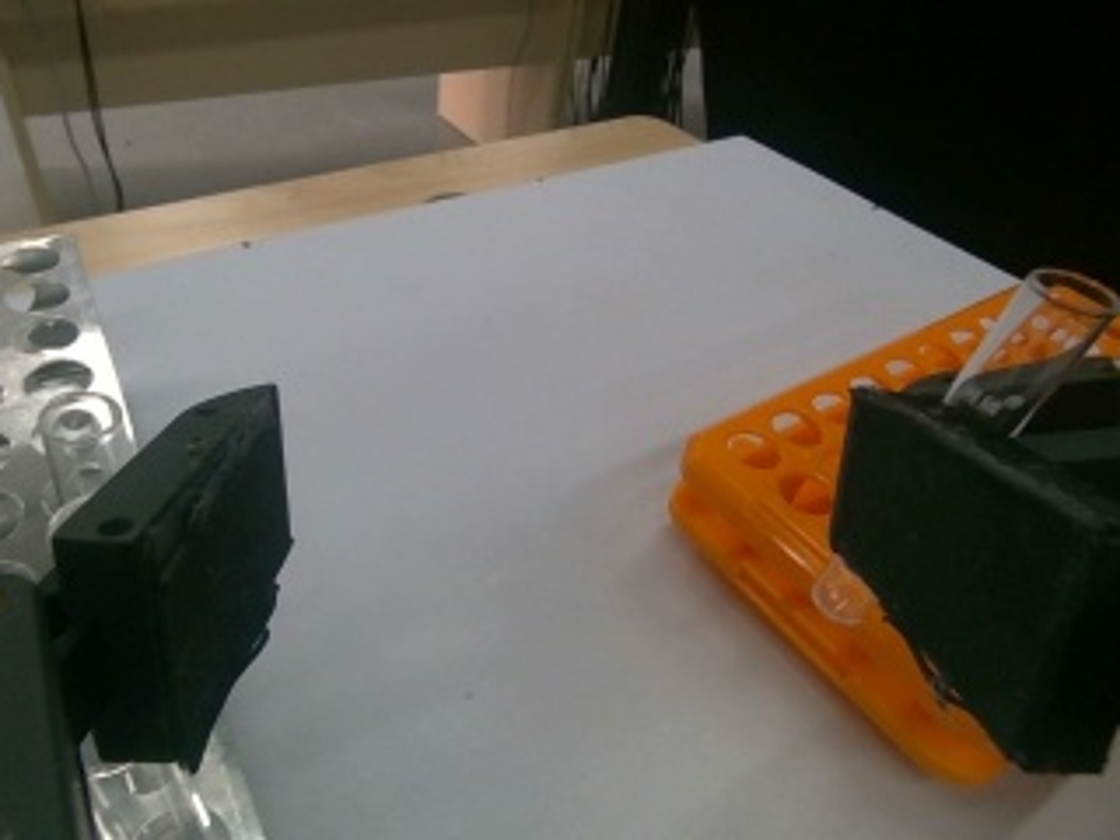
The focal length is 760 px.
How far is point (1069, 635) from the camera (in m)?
0.066
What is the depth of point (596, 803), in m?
0.214
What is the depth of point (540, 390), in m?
0.346
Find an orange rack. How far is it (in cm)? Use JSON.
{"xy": [754, 495], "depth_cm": 24.0}
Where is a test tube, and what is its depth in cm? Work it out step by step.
Pixel: (1062, 306)
Opposite edges: (998, 323), (1063, 376)
Size in the image = sqrt((1063 - 998)**2 + (376 - 323)**2) = 84 px
True size ~ 1.5 cm
Distance from the camera = focal length * true size / size in the image = 760 * 1.5 / 84 = 13.6 cm
